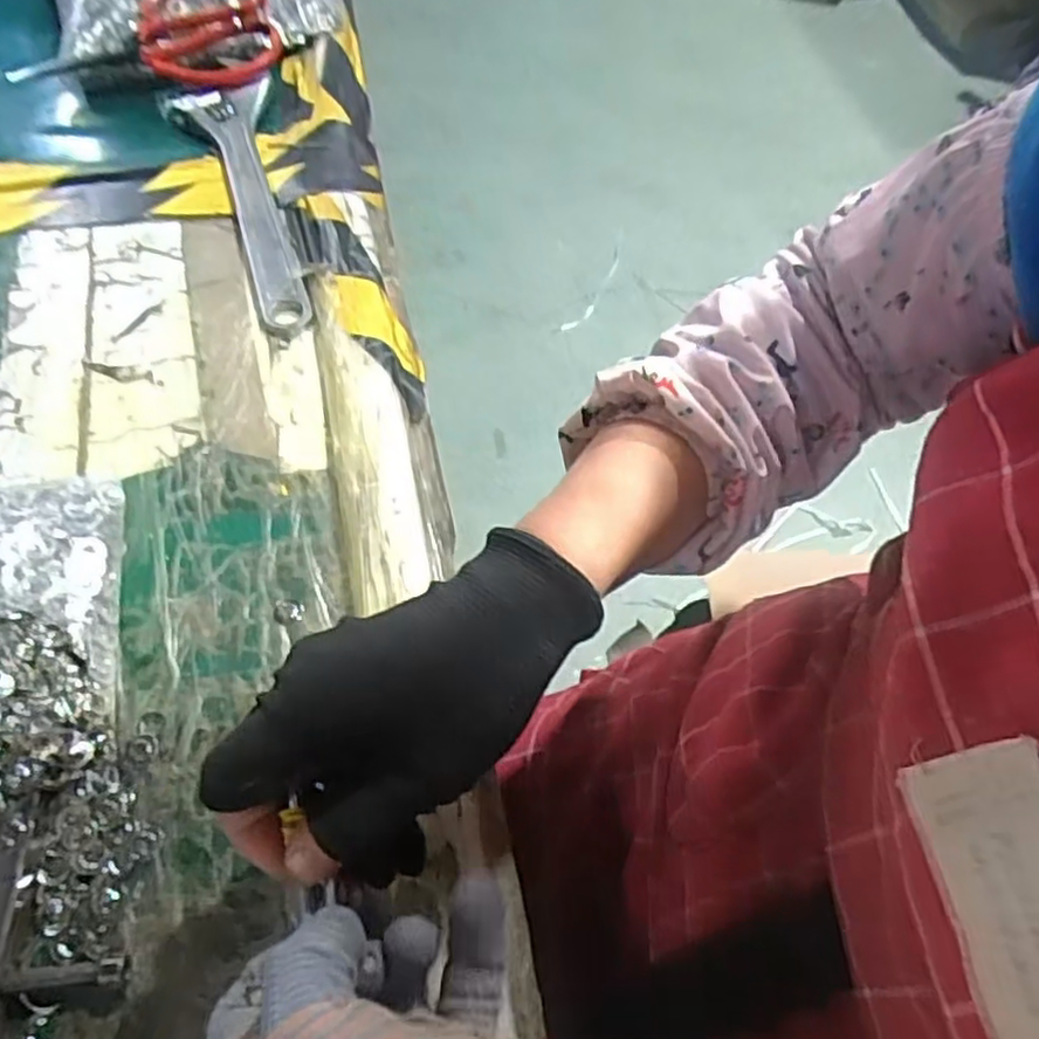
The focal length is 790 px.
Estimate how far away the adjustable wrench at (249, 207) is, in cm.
53.9
